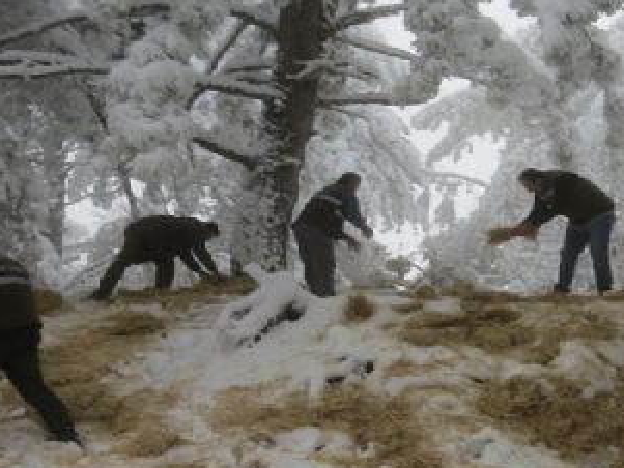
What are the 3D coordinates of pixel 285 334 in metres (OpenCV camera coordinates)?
(-0.21, 0.82, 6.91)

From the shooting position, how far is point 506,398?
17.5ft

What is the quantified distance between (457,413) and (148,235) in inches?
182

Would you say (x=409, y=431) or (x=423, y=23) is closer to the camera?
(x=409, y=431)

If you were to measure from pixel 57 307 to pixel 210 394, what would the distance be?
3072mm

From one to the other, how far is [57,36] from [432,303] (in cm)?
537

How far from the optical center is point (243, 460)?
4.99m

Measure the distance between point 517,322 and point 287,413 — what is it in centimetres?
208

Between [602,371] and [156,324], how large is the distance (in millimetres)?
4049

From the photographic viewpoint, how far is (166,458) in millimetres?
5142

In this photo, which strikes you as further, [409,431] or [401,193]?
[401,193]

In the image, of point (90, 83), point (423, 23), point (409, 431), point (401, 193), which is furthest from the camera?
point (401, 193)

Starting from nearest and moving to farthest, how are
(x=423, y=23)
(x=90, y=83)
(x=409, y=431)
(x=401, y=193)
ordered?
(x=409, y=431), (x=423, y=23), (x=90, y=83), (x=401, y=193)

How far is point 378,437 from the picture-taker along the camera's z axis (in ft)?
16.6

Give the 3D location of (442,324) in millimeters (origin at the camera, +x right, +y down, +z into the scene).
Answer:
(1037, 717, 6622)

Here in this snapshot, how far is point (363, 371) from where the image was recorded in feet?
19.8

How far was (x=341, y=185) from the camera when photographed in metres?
8.83

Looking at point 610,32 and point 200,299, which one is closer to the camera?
point 200,299

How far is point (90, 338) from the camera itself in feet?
25.2

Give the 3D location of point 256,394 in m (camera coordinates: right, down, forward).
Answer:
(-0.39, 1.15, 6.09)

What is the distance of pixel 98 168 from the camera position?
9469 millimetres

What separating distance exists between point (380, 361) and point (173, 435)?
5.12 ft

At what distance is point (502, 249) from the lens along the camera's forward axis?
20.7 m
